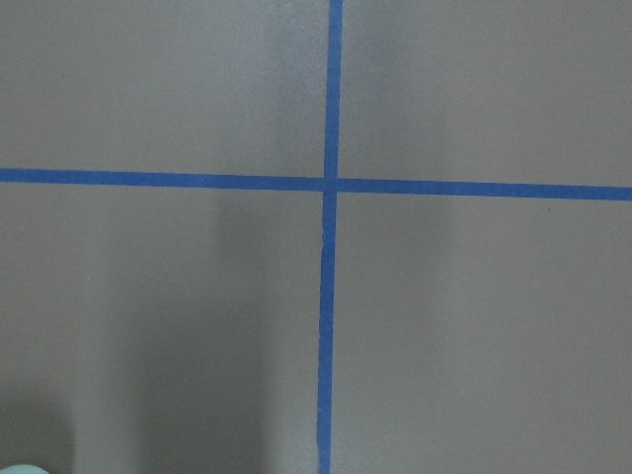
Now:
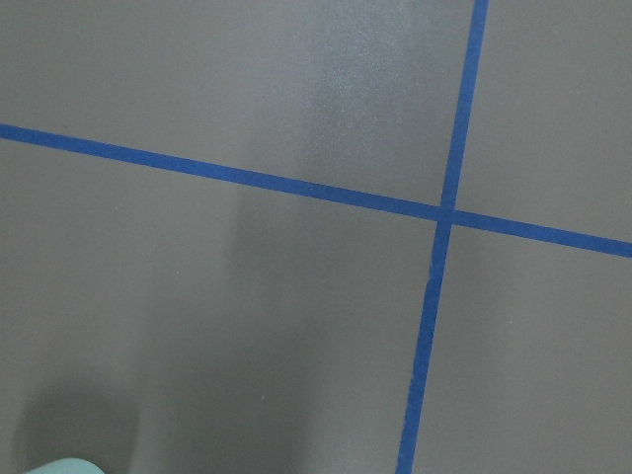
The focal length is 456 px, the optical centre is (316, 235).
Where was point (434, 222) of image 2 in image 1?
[321, 193]
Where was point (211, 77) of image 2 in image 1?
[91, 89]
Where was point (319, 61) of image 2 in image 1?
[191, 58]
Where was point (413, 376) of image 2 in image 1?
[320, 337]
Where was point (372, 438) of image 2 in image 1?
[291, 399]
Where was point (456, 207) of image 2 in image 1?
[339, 176]
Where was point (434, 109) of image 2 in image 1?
[306, 87]
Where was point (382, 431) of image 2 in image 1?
[299, 390]
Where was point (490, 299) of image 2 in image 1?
[381, 255]
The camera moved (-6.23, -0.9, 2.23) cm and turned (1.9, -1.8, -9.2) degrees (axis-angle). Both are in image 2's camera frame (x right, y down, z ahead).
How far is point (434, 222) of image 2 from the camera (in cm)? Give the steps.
In image 1: (321, 193)
Lens distortion: small
Corrected for the turn = (321, 193) rotated by (-1.9, 1.8, 9.2) degrees = (341, 211)
Parallax in x = 341 - 434 = -93 px
Pixels from centre = 341 - 316 = 25 px
Depth = (focal length * move right - pixels from centre * move ahead) / parallax = (456 * (-6.23) - 25 * 2.23) / (-93) = (-2840.88 - 55.75) / (-93) = -2896.63 / (-93) = 31.1 cm
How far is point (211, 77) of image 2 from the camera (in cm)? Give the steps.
In image 1: (91, 89)
Lens distortion: small
Corrected for the turn = (91, 89) rotated by (-1.9, 1.8, 9.2) degrees = (135, 75)
Parallax in x = 135 - 211 = -76 px
Pixels from centre = 135 - 316 = -181 px
Depth = (focal length * move right - pixels from centre * move ahead) / parallax = (456 * (-6.23) - (-181) * 2.23) / (-76) = (-2840.88 - (-403.63)) / (-76) = -2437.25 / (-76) = 32.1 cm
